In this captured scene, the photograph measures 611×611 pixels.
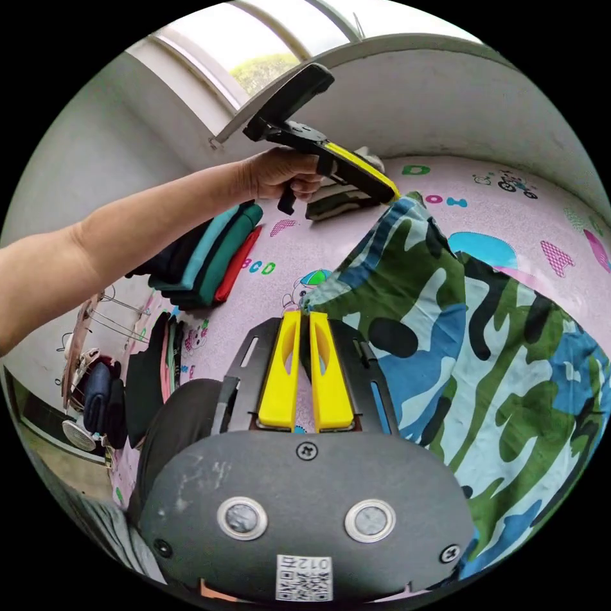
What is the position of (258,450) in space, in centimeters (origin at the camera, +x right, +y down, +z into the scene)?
(-1.3, 4.0, 4.0)

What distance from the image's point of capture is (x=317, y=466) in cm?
3.6

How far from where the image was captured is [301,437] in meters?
0.044

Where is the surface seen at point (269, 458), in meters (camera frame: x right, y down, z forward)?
(-0.010, 0.041, 0.038)

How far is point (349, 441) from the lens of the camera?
4.2 centimetres

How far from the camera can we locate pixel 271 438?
0.043 metres

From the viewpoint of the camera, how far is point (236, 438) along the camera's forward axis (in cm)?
4.2

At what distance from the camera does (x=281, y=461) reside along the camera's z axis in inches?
1.47

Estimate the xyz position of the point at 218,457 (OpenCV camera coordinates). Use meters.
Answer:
(-0.025, 0.043, 0.036)

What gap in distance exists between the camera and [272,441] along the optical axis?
0.138 feet

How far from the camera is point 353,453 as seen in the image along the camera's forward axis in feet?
0.128

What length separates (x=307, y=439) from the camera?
0.044m
